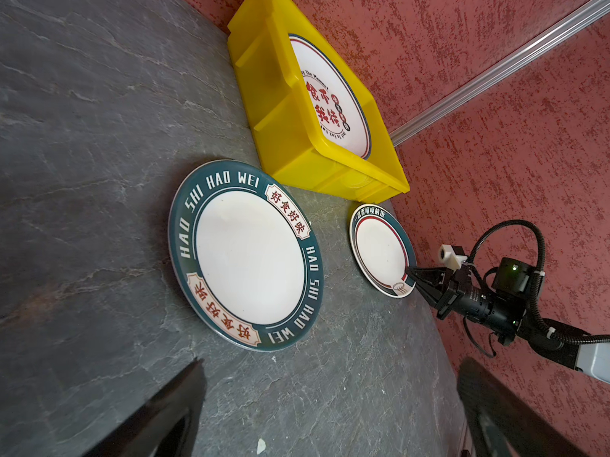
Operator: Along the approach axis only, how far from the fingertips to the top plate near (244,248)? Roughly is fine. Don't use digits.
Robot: Sixteen centimetres.
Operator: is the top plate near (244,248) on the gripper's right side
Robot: No.
